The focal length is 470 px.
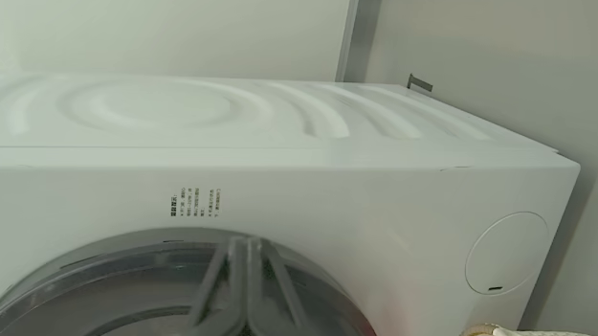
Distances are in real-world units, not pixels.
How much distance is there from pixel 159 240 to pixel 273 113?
24.0 centimetres

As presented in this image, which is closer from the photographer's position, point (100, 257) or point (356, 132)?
point (100, 257)

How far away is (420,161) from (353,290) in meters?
0.140

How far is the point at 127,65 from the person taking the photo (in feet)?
2.935

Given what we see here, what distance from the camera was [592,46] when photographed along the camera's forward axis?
0.601m

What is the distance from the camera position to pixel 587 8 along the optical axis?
0.616 metres

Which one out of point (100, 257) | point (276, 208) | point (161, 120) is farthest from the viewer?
point (161, 120)

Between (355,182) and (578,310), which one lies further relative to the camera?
(578,310)

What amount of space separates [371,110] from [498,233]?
228 millimetres

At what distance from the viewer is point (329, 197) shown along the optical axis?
439 mm

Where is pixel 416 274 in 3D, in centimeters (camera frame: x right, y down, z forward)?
(11.8, 10.7, 48.6)

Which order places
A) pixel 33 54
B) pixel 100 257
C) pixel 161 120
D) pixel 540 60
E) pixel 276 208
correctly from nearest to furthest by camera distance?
pixel 100 257, pixel 276 208, pixel 161 120, pixel 540 60, pixel 33 54

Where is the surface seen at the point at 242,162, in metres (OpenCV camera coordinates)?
(-0.051, -0.006, 0.424)

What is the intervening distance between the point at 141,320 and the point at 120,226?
0.095 meters

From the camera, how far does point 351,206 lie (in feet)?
1.465

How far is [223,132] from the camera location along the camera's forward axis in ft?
1.633

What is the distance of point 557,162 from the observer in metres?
0.500

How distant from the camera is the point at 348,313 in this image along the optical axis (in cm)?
44.3

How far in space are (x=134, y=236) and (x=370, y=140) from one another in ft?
0.862

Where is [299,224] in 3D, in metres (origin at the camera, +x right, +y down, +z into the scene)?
(0.000, 0.052, 0.439)

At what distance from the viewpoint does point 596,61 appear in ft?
1.943

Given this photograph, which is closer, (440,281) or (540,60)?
(440,281)

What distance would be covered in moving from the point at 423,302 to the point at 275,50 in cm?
61.3
